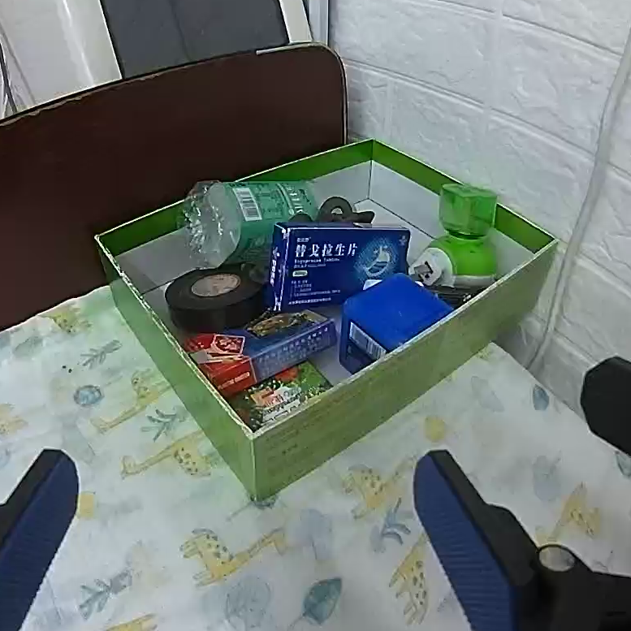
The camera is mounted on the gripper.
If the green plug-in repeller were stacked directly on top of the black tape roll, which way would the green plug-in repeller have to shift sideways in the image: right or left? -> left
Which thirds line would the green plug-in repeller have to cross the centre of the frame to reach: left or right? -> left
